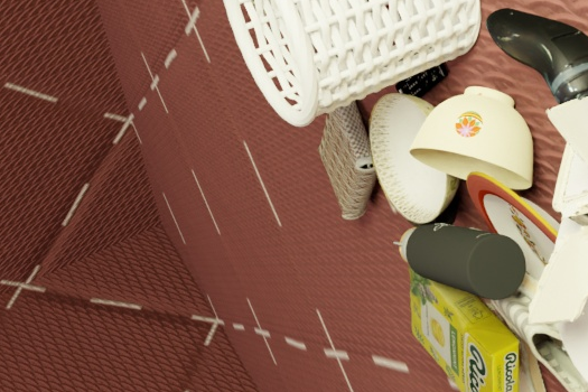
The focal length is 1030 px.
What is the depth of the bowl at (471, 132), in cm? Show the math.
Edge pixels: (410, 144), (533, 144)
True size across the line of sight ≈ 11.5 cm
Size in pixels = 533 - 410 = 123 px
Depth = focal length × true size / size in pixels = 1030 × 11.5 / 123 = 96.3 cm
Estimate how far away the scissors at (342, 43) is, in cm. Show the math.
Edge pixels: (286, 43), (390, 43)
True size across the line of sight ≈ 11.9 cm
Size in pixels = 390 - 286 = 104 px
Depth = focal length × true size / size in pixels = 1030 × 11.9 / 104 = 117.9 cm
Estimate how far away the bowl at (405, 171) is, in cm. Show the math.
Edge pixels: (388, 93), (432, 221)
True size across the line of sight ≈ 14.6 cm
Size in pixels = √((432 - 388)² + (221 - 93)²) = 135 px
Depth = focal length × true size / size in pixels = 1030 × 14.6 / 135 = 111.4 cm
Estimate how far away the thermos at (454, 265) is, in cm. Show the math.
Edge pixels: (402, 235), (525, 276)
True size across the line of sight ≈ 13.4 cm
Size in pixels = √((525 - 402)² + (276 - 235)²) = 130 px
Depth = focal length × true size / size in pixels = 1030 × 13.4 / 130 = 106.2 cm
